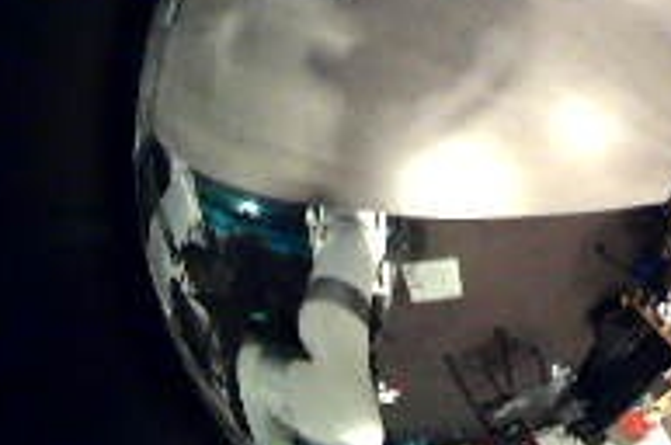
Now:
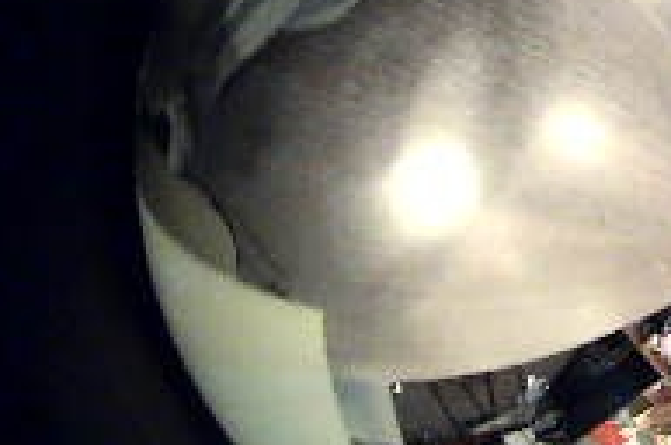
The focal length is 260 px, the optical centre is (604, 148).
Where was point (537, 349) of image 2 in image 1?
[474, 199]
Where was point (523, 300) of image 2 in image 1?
[453, 134]
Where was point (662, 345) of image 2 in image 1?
[667, 313]
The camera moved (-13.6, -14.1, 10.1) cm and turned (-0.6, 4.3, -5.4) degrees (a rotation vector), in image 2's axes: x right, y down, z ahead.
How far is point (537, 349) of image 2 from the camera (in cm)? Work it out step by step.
Same point in image 1: (474, 199)
Lens distortion: too large to triangulate
Depth by eye ~ 20.2 cm
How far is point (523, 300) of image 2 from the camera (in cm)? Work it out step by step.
Same point in image 1: (453, 134)
Lens distortion: too large to triangulate
Depth by eye ~ 16.0 cm
